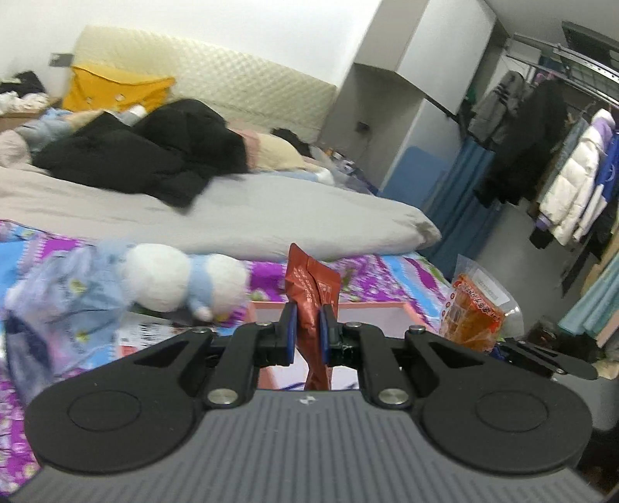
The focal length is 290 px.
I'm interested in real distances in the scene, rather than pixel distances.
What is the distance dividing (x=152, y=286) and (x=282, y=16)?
1.895 meters

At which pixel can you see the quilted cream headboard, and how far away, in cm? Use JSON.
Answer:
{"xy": [240, 89], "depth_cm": 161.3}

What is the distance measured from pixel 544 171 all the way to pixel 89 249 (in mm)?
1959

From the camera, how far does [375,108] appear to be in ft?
6.938

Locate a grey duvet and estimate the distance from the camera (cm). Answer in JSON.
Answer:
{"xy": [240, 217], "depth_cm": 73.8}

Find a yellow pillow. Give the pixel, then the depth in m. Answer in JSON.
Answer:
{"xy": [112, 89], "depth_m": 1.139}

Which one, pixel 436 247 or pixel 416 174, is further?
pixel 436 247

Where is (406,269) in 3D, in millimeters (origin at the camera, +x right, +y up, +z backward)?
(342, -92, -973)

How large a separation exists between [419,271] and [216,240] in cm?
72.8

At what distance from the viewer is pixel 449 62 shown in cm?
157.6

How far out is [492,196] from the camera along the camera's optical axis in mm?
1405

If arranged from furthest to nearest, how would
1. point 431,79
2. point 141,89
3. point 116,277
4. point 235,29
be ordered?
point 431,79
point 235,29
point 141,89
point 116,277

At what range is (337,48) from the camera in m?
1.765

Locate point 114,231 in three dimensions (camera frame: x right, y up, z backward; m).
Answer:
(-0.401, 0.023, -0.499)

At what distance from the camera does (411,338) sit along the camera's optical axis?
9.2 cm

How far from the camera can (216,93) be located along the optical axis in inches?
61.48

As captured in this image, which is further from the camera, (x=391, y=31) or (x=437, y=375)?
(x=391, y=31)

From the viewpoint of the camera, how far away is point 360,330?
0.334 ft

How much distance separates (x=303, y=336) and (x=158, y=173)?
2.238ft

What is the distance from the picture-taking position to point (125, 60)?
1.170 m

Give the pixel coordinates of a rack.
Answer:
[589,62]
